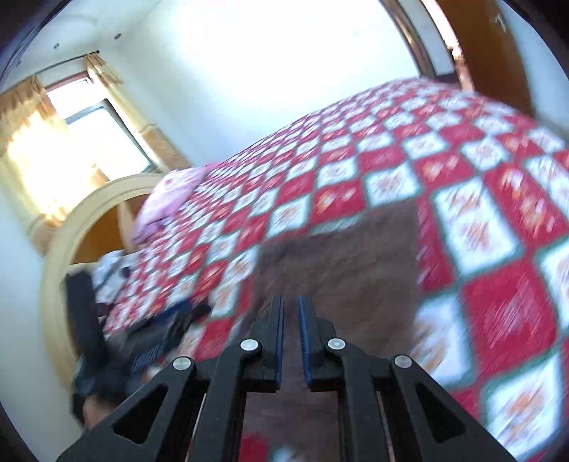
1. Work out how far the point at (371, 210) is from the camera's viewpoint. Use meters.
0.30m
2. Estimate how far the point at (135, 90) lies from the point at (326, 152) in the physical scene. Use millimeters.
2426mm
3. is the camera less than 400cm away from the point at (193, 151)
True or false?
true
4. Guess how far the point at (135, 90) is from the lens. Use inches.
58in
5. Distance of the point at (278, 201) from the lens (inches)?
19in
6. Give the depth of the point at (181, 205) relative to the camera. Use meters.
1.18m
